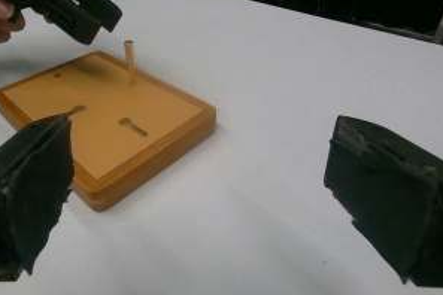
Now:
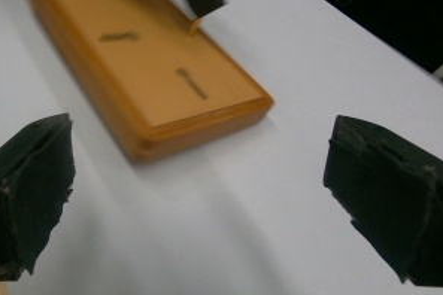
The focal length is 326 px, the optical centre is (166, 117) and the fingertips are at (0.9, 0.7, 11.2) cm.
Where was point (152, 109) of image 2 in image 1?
[97, 164]
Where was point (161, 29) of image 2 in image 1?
[105, 90]
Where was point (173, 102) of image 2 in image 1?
[116, 151]
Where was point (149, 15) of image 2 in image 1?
[95, 82]
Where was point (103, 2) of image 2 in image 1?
[55, 87]
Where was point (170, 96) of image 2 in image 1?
[113, 146]
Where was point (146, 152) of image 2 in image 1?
[97, 202]
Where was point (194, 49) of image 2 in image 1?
[136, 95]
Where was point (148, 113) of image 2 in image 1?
[92, 170]
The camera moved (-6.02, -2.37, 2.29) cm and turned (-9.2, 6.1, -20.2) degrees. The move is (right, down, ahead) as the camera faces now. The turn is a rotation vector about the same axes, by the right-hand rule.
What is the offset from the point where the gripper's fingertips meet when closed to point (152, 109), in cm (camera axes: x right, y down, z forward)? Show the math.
Match in image 1: (97, 164)
Lens distortion: small
Corrected for the turn = (97, 164) rotated by (9.2, -6.1, 20.2) degrees = (58, 79)
Parallax in x = 58 - 152 = -94 px
Pixels from centre = 58 - 166 = -108 px
Depth = (focal length × move right - pixels from centre × move ahead) / parallax = (326 × (-6.02) - (-108) × 2.29) / (-94) = (-1962.52 - (-247.32)) / (-94) = -1715.2 / (-94) = 18.2 cm
Right of the camera = (x - centre x) × depth / focal length = (152 - 166) × 18.2 / 326 = -0.8 cm
Down from the camera = (y - centre y) × depth / focal length = (109 - 117) × 18.2 / 326 = -0.4 cm
From the fingertips = (right, down, depth) - fingertips = (-0.8, -0.4, 18.2) - (0.9, 0.7, 11.2) = (-1.7, -1.1, 7.0) cm
Between the fingers? no
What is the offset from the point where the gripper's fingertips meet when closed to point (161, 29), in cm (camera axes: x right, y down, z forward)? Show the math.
Match in image 1: (105, 90)
Lens distortion: small
Corrected for the turn = (105, 90) rotated by (9.2, -6.1, 20.2) degrees = (90, 9)
Parallax in x = 90 - 161 = -71 px
Pixels from centre = 90 - 166 = -76 px
Depth = (focal length × move right - pixels from centre × move ahead) / parallax = (326 × (-6.02) - (-76) × 2.29) / (-71) = (-1962.52 - (-174.04)) / (-71) = -1788.48 / (-71) = 25.2 cm
Right of the camera = (x - centre x) × depth / focal length = (161 - 166) × 25.2 / 326 = -0.4 cm
Down from the camera = (y - centre y) × depth / focal length = (29 - 117) × 25.2 / 326 = -6.8 cm
From the fingertips = (right, down, depth) - fingertips = (-0.4, -6.8, 25.2) - (0.9, 0.7, 11.2) = (-1.3, -7.5, 14.0) cm
Between the fingers? no
